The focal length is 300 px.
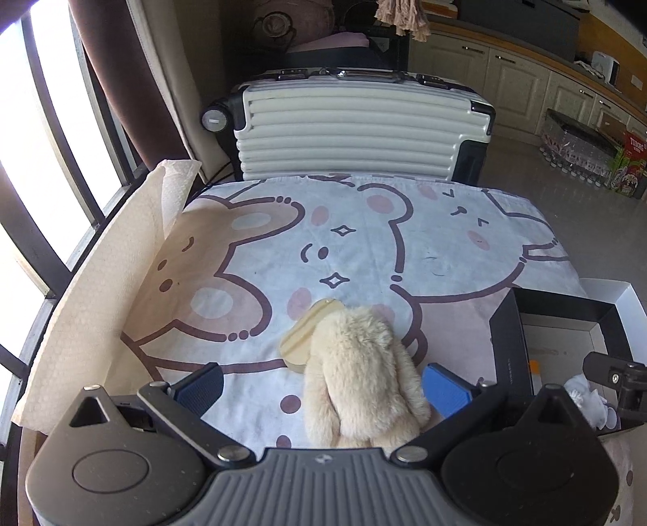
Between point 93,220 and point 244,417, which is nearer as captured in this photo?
point 244,417

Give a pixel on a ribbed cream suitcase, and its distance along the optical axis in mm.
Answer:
(352,130), 477 mm

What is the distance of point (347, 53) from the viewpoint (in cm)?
52.5

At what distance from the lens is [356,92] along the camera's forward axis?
420mm

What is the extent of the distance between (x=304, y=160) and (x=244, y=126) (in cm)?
13.2

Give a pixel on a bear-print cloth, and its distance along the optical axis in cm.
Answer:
(364, 243), 43.9 cm

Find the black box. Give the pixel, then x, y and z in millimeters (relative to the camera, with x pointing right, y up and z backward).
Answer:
(506,348), at (207, -59, -293)

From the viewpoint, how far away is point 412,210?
48.9 centimetres

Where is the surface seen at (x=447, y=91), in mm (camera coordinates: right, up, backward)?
(231, 382, -433)

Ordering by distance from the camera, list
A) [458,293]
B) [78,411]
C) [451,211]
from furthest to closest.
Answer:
1. [451,211]
2. [458,293]
3. [78,411]

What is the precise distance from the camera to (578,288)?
38.0cm

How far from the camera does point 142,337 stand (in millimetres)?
364

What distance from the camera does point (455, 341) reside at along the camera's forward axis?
33.6cm

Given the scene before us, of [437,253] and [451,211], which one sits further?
[451,211]

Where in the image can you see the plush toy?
[360,376]

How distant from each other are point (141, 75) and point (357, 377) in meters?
0.533

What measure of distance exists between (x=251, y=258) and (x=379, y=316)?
226 millimetres

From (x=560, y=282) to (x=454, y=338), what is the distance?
0.250m

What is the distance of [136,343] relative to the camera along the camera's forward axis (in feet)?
1.178

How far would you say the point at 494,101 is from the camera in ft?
3.353

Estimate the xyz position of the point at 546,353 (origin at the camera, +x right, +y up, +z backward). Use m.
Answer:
(0.294, -0.075, -0.313)

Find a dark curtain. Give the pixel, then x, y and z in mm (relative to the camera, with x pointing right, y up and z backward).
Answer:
(121,81), at (-323, 345, -310)

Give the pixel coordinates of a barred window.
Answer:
(37, 170)
